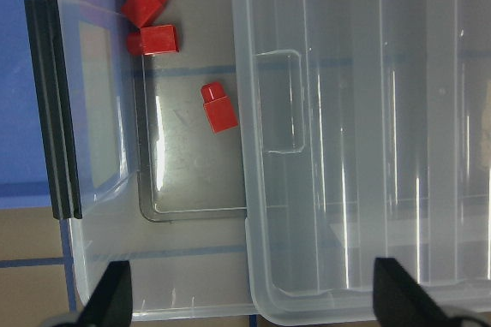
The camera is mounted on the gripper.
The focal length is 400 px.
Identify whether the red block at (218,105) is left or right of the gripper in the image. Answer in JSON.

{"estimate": "left"}

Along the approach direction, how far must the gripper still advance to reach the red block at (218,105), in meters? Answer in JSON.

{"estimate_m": 0.310}

